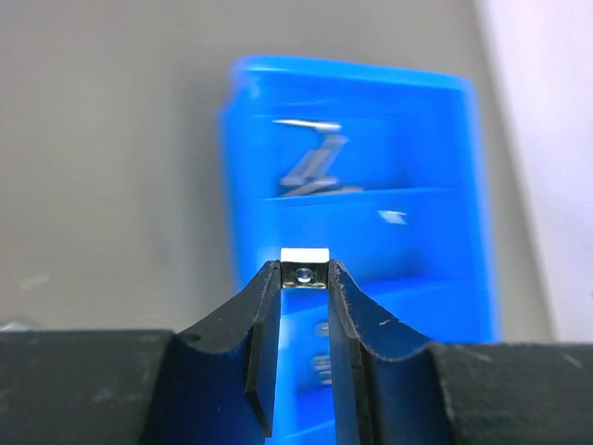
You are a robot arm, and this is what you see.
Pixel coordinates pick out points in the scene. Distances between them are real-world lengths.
Now find how far the spot at pixel (x=62, y=100) is from the spot at pixel (x=82, y=99). Tell me briefly. Around 1.2cm.
What's the distance from my viewpoint to the spot at pixel (x=431, y=179)? Tell me briefly. Depth: 32.1cm.
Does the spot at pixel (x=572, y=57) appear deeper in the image than the spot at pixel (x=293, y=362)? Reply YES or NO. YES.
I need to know: is the spot at pixel (x=84, y=204) over 40cm from the camera? Reply YES or NO. NO.
